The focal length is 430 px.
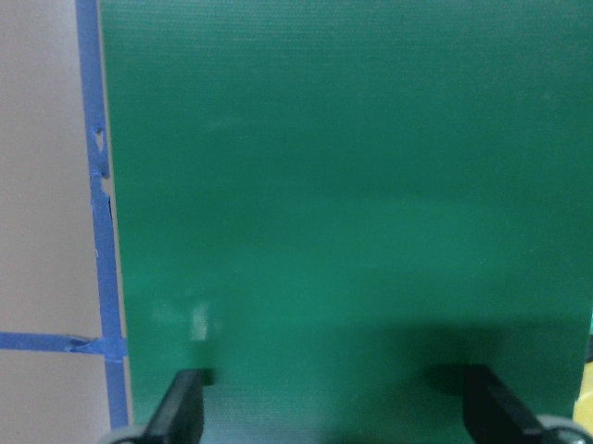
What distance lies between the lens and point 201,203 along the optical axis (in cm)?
13.4

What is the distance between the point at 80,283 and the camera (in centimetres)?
22.0

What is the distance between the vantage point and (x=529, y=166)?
0.12 meters

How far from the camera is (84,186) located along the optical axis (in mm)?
210

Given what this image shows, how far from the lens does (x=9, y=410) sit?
23.6 cm

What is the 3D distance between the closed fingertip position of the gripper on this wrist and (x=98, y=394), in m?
0.14

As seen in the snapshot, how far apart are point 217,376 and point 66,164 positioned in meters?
0.13

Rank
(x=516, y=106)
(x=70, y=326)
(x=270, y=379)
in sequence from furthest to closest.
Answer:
(x=70, y=326) > (x=270, y=379) > (x=516, y=106)

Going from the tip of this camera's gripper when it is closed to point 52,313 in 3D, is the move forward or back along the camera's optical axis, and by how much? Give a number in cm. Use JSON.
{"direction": "forward", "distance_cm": 6.3}

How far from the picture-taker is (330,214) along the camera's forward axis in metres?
0.13

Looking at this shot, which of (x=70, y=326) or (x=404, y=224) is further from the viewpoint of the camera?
(x=70, y=326)

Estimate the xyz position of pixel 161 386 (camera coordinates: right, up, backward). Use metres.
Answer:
(-0.046, -0.056, -0.146)

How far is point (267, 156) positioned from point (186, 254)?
40 mm

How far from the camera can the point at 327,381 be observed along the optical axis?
14.3 cm

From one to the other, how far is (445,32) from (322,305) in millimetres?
88

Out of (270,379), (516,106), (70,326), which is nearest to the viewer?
(516,106)

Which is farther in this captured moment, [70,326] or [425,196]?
[70,326]

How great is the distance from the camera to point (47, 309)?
0.22 m

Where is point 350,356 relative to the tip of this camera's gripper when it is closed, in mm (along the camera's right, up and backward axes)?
(5, 14, 19)

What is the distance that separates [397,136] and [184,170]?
0.07m

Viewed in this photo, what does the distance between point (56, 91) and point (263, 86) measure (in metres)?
0.13

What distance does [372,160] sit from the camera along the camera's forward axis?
0.421ft

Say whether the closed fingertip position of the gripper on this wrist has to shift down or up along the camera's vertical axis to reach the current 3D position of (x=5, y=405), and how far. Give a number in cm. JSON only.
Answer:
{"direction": "down", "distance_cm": 4.4}

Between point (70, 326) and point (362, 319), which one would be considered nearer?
point (362, 319)

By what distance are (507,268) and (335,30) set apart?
87 millimetres

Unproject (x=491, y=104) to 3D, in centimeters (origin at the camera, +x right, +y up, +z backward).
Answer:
(5.5, 3.4, -12.3)

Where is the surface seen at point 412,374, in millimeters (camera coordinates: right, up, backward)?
(37, -50, -141)
